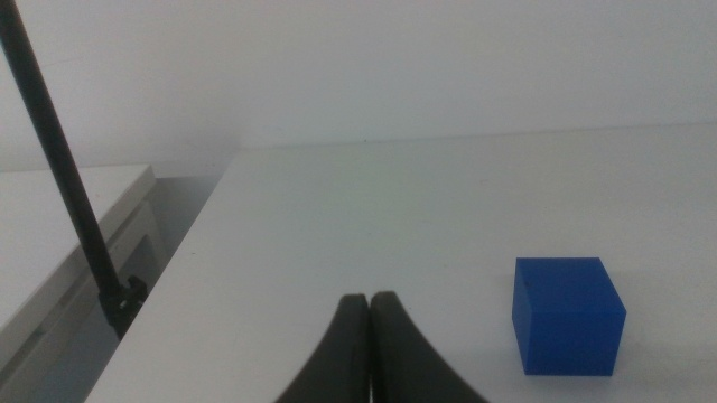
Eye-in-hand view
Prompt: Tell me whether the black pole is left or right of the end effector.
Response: Left.

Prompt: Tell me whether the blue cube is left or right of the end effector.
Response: Right.

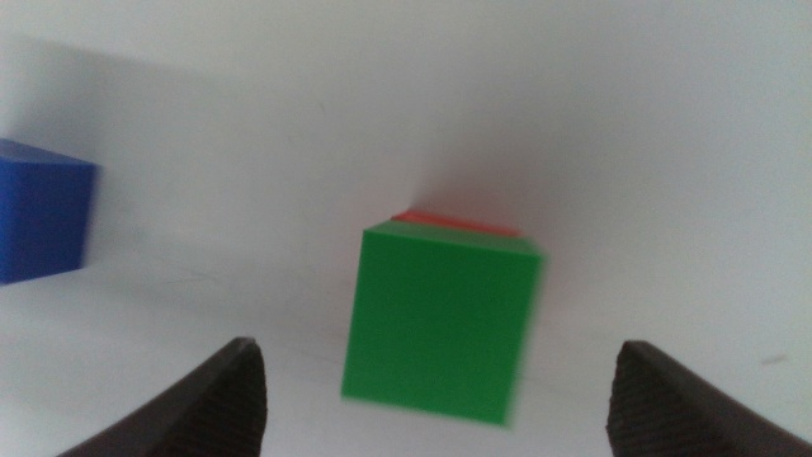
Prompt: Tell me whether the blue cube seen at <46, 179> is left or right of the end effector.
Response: Left.

